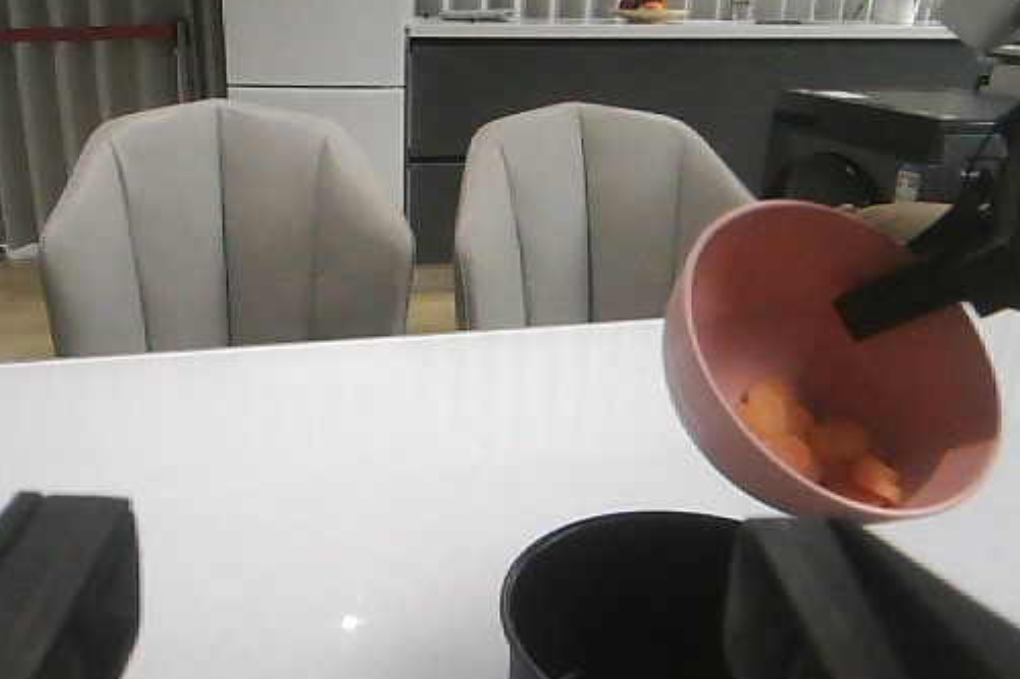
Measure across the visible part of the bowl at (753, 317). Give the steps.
Real size ≈ 13.4 cm
Opposite edges: (663, 345), (994, 377)
Size in the image = √((994 - 663)² + (377 - 345)²) = 333 px
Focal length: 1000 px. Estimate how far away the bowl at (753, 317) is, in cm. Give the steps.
Depth = focal length · real size / size in the image = 1000 · 13.4 / 333 = 40.2 cm
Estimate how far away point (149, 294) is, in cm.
126.2
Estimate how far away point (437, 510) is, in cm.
66.2
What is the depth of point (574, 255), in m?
1.394
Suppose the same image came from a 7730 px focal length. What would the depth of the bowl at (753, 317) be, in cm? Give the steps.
Depth = focal length · real size / size in the image = 7730 · 13.4 / 333 = 311.1 cm
